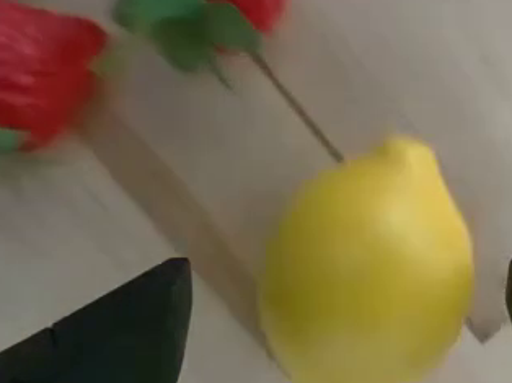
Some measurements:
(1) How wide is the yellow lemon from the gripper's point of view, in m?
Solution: about 0.050m
